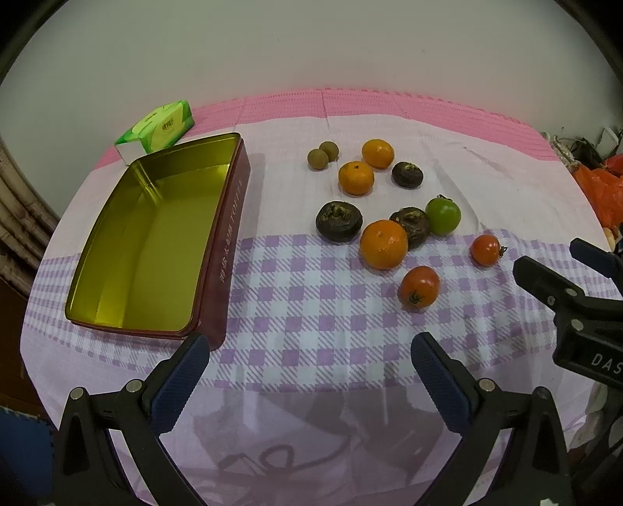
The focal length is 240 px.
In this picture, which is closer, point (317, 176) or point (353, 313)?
point (353, 313)

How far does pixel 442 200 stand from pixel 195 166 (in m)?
0.296

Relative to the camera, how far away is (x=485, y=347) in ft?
0.513

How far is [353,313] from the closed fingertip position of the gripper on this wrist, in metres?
0.060

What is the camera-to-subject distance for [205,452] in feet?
0.425

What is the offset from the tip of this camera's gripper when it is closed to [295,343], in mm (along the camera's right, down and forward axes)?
(-11, 22, 41)

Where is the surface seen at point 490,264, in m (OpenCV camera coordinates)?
(0.173, -0.002, 0.183)

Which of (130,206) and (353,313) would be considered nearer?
(353,313)

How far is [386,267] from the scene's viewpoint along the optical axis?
0.605 ft

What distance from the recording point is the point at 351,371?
15.9 centimetres

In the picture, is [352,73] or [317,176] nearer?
[317,176]

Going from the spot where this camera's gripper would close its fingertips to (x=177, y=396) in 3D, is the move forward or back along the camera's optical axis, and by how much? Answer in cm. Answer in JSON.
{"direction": "back", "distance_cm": 6.0}

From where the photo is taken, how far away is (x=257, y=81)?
0.383m

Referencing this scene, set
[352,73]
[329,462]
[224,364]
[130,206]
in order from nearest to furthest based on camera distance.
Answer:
[329,462] → [224,364] → [130,206] → [352,73]

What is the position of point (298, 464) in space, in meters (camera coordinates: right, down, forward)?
(-0.009, 0.141, 0.127)

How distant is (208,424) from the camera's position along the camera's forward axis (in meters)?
0.142

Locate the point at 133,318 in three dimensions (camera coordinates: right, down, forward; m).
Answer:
(-0.175, 0.052, 0.186)

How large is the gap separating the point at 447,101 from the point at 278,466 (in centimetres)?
66.1

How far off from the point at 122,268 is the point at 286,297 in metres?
0.199

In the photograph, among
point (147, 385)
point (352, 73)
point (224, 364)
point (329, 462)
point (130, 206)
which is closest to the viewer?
point (147, 385)

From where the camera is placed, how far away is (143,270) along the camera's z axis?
211 mm

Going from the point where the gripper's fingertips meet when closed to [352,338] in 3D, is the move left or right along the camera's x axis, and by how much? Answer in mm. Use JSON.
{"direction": "right", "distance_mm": 32}

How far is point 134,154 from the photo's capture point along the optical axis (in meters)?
0.297

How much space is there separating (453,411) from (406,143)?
0.334 meters

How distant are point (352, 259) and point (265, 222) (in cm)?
9.1

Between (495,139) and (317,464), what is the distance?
57.0cm

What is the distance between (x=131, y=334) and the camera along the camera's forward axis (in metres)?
0.131
